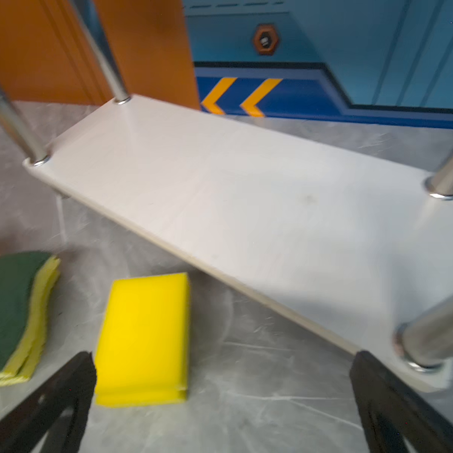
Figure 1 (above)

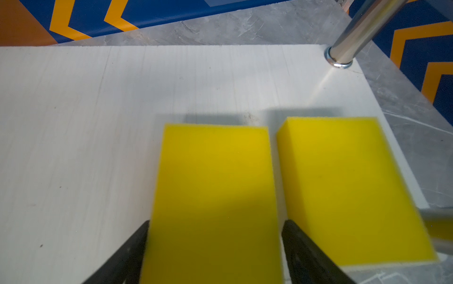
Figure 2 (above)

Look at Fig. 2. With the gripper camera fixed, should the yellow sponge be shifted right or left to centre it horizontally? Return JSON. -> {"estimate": "left"}
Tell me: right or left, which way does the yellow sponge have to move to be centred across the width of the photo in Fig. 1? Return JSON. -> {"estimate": "right"}
